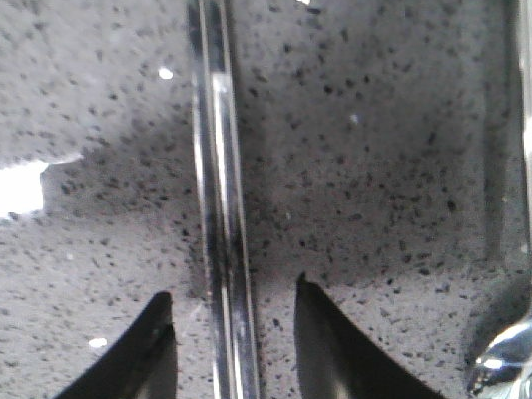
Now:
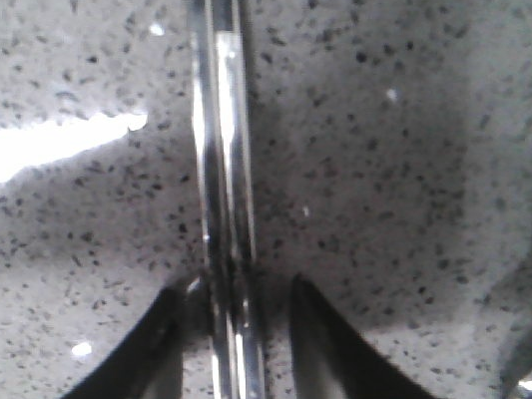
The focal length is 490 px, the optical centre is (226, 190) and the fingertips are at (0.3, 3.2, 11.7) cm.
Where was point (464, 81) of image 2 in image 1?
[412, 106]
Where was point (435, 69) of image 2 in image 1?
[388, 97]
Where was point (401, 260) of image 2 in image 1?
[371, 256]
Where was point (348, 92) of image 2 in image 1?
[319, 117]
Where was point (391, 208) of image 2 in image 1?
[360, 212]
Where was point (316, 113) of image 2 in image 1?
[294, 134]
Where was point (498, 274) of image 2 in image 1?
[455, 267]
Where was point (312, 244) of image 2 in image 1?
[295, 244]
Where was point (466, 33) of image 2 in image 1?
[411, 68]
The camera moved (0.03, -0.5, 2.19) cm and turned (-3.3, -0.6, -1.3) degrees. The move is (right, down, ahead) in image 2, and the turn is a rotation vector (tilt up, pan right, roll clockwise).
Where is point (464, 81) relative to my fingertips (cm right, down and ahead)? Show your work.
In image 1: (412, 106)
Lens distortion: small
With the camera's turn undone = (412, 106) rotated by (3.3, 0.6, 1.3) degrees = (422, 81)
Shift in x = 422 - 464 = -42 px
Pixels from centre = 422 - 226 = 196 px
Depth = (focal length * move right - pixels from centre * move ahead) / shift = (490 * 0.03 - 196 * 2.19) / (-42) = (14.7 - 429.24) / (-42) = -414.54 / (-42) = 9.9 cm
Right of the camera = (x - centre x) * depth / focal length = (464 - 226) * 9.9 / 490 = 4.8 cm
Down from the camera = (y - centre y) * depth / focal length = (81 - 190) * 9.9 / 490 = -2.2 cm
Offset = (right, down, depth) - fingertips = (4.8, -2.2, 9.9) - (0.3, 3.2, 11.7) = (4.5, -5.4, -1.8) cm
Would closing now pinch that exact spot? no
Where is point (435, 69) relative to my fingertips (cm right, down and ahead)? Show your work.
In image 1: (388, 97)
Lens distortion: small
With the camera's turn undone = (388, 97) rotated by (3.3, 0.6, 1.3) degrees = (398, 71)
Shift in x = 398 - 435 = -37 px
Pixels from centre = 398 - 226 = 172 px
Depth = (focal length * move right - pixels from centre * move ahead) / shift = (490 * 0.03 - 172 * 2.19) / (-37) = (14.7 - 376.68) / (-37) = -361.98 / (-37) = 9.8 cm
Right of the camera = (x - centre x) * depth / focal length = (435 - 226) * 9.8 / 490 = 4.2 cm
Down from the camera = (y - centre y) * depth / focal length = (69 - 190) * 9.8 / 490 = -2.4 cm
Offset = (right, down, depth) - fingertips = (4.2, -2.4, 9.8) - (0.3, 3.2, 11.7) = (3.9, -5.6, -1.9) cm
Would closing now pinch that exact spot? no
